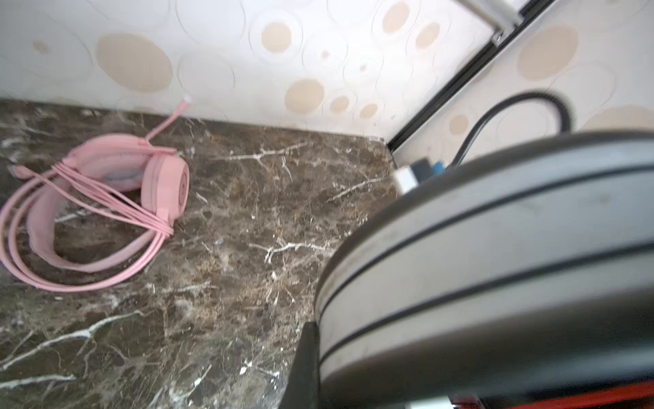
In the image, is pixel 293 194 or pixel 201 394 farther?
pixel 293 194

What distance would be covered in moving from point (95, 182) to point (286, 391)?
408 mm

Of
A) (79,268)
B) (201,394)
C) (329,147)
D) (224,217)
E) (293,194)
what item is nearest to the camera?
(79,268)

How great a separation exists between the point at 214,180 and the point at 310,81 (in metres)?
0.307

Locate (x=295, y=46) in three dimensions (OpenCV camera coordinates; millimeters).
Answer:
(-57, -298, 461)

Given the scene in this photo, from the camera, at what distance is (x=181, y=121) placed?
1.635 feet

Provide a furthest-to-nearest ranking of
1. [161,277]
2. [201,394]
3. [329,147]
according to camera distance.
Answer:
1. [329,147]
2. [161,277]
3. [201,394]

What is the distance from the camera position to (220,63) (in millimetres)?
445

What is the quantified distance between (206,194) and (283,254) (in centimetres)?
19.2

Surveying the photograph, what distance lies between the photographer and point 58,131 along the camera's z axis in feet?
1.265

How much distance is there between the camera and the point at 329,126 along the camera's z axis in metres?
0.710

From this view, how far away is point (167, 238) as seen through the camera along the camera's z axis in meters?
0.395

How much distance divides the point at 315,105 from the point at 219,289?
473 millimetres

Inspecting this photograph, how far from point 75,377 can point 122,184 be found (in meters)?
0.242

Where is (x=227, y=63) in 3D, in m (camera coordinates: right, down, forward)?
(-0.189, -0.259, 0.449)

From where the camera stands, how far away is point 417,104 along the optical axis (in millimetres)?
750

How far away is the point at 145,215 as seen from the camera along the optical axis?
336 mm

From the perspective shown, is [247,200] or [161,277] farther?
[247,200]

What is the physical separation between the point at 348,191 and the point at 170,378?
50.7cm

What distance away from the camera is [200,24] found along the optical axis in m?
0.379

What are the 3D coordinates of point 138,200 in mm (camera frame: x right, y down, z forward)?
(-318, -7, 391)

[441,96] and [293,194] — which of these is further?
[441,96]

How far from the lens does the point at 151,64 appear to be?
0.408 m
